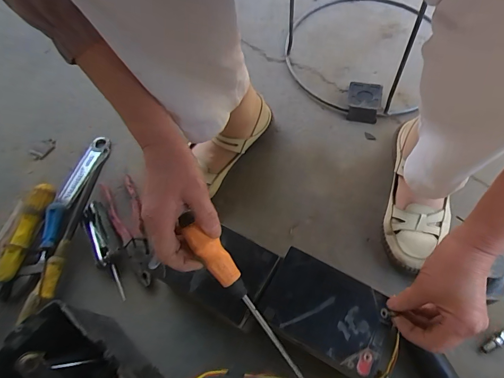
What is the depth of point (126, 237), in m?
0.531
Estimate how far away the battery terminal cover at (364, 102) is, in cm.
63.3
